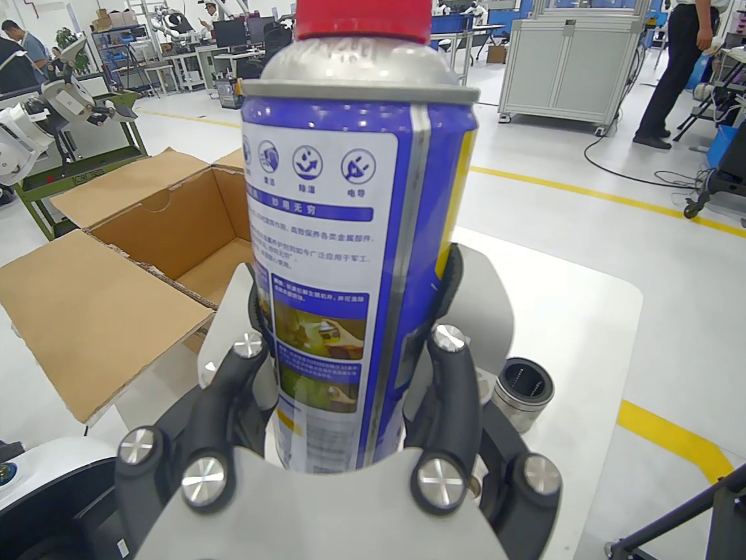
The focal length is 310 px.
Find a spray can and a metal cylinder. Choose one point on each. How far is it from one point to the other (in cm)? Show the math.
Spray can: pixel (360, 127), depth ≈ 6.4 cm
Metal cylinder: pixel (520, 383), depth ≈ 30.5 cm
Gap in the image plane ≈ 23.0 cm
Depth gap = 30.5 - 6.4 = 24.1 cm
Straight-line distance = √(gap in the image plane² + depth gap²) = √(23.0² + 24.1²) = 33.3 cm
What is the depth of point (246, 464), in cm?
6.3
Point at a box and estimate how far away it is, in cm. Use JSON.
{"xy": [99, 301], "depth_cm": 29.2}
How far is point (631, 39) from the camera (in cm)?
210.6
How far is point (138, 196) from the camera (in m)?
0.478
